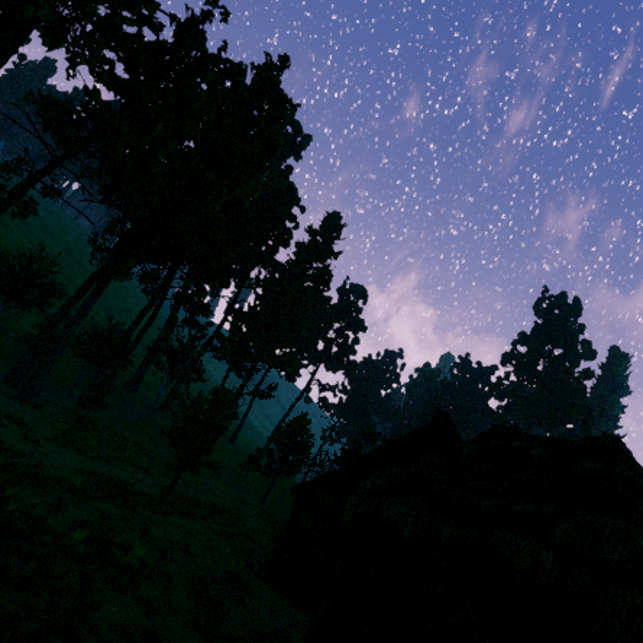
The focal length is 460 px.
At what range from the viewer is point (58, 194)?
28.8 m

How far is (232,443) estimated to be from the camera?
59.2 m

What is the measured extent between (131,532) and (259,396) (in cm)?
4374

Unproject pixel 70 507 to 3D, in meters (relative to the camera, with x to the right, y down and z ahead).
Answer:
(-5.78, 4.39, 11.15)

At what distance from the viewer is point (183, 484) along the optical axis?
32565 mm

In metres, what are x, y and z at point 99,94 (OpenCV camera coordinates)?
(-11.74, -11.98, 27.84)

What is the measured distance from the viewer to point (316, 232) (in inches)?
2482

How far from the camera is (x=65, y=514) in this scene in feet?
34.4

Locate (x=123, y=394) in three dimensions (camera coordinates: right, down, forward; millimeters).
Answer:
(-20296, 7936, 50478)

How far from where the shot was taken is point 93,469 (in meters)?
16.9

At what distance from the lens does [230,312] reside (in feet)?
176

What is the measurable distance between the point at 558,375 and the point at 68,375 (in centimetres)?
6803

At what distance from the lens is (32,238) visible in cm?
7324

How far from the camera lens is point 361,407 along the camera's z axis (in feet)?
248

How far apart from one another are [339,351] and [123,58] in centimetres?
4769

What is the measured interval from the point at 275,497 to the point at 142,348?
40.3 m
